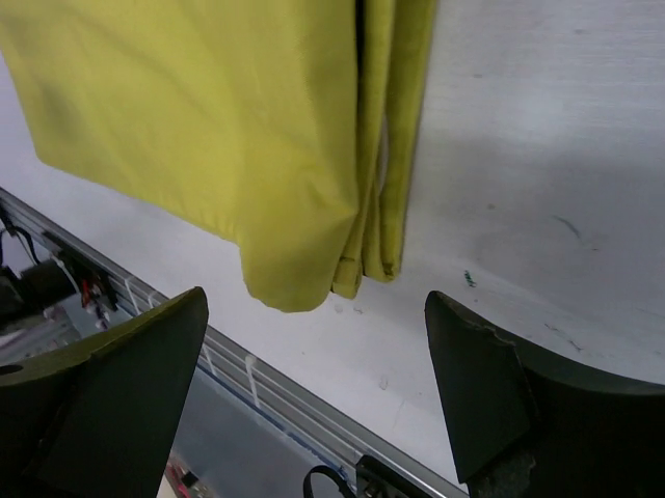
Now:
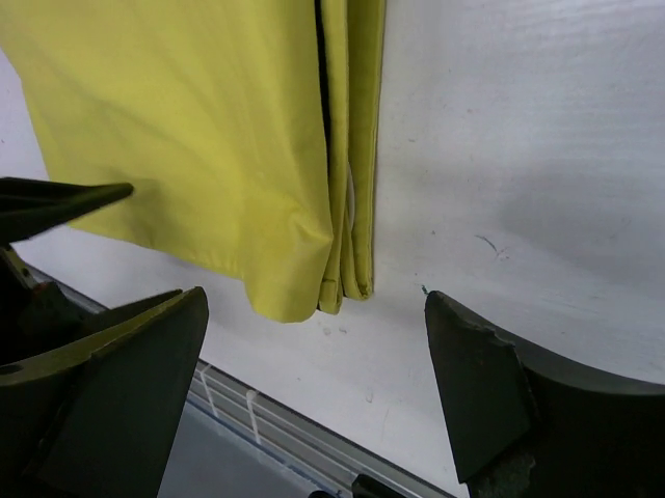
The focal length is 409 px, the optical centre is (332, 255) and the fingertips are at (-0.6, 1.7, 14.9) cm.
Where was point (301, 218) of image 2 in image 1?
[317, 179]
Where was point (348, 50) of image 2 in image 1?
out of view
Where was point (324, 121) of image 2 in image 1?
[357, 39]
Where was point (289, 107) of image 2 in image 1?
[306, 18]
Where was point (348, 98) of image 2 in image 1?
[392, 7]
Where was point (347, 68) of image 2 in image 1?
out of view
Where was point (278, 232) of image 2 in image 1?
[285, 193]
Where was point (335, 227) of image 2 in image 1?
[360, 195]
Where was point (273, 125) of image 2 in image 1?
[285, 40]
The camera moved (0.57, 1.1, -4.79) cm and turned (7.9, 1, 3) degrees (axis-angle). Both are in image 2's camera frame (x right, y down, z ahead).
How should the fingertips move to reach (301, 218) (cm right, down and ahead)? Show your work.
Match in image 1: (317, 179)
Lens distortion: small
Corrected for the turn = (317, 179) rotated by (-7.9, -1, -3) degrees = (308, 237)
Shift in y = 237 - 218 = 19 px
Pixels from centre = 237 - 255 = -18 px
Depth = (focal length * move down - pixels from centre * move ahead) / shift = (409 * 1.1 - (-18) * (-4.79)) / 19 = (449.9 - 86.22) / 19 = 363.68 / 19 = 19.1 cm
Right of the camera = (x - centre x) * depth / focal length = (301 - 332) * 19.1 / 409 = -1.4 cm
Down from the camera = (y - centre y) * depth / focal length = (218 - 255) * 19.1 / 409 = -1.7 cm
From the fingertips = (right, down, depth) - fingertips = (-1.4, -1.7, 19.1) - (-0.6, 1.7, 14.9) = (-0.8, -3.4, 4.2) cm
Between the fingers? no
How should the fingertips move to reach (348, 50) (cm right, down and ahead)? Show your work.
Match in image 1: out of view, so can't triangulate
Depth by eye ~ 17.7 cm
Right of the camera = (x - centre x) * depth / focal length = (348 - 332) * 17.7 / 409 = 0.7 cm
Down from the camera = (y - centre y) * depth / focal length = (50 - 255) * 17.7 / 409 = -8.9 cm
From the fingertips = (right, down, depth) - fingertips = (0.7, -8.9, 17.7) - (-0.6, 1.7, 14.9) = (1.3, -10.6, 2.8) cm
Between the fingers? no
